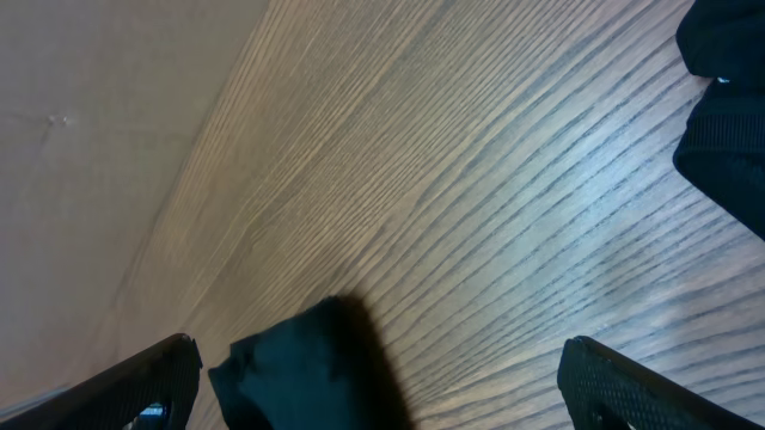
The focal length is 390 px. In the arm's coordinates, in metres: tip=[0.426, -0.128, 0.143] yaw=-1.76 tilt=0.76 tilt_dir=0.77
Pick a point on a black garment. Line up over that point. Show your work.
Black garment: at (721, 34)
Where the gripper would land: (548, 271)
Offset right in the picture ≈ 0.070 m
Offset up in the picture ≈ 0.107 m
Picture right, in the arm's axes = (cos(yaw), sin(yaw)) = (cos(-1.76), sin(-1.76)) = (-0.188, -0.982)
Picture up, in the arm's axes = (-sin(yaw), cos(yaw)) = (0.982, -0.188)
Move = offset right × picture right + offset up × picture up = 0.070 × (-0.188, -0.982) + 0.107 × (0.982, -0.188) = (0.092, -0.089) m
Goal = tip + move = (0.426, -0.128) + (0.092, -0.089) = (0.518, -0.217) m
Length of the move = √(0.092² + (-0.089)²) = 0.128 m
Already lined up (within 0.02 m)? 0.128 ≥ 0.02, so no
